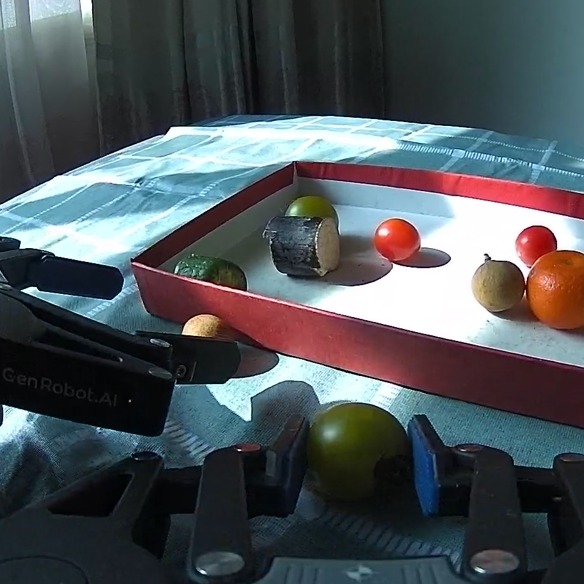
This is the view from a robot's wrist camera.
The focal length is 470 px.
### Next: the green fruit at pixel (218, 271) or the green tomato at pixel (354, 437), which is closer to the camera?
the green tomato

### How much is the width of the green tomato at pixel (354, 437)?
1.2 inches

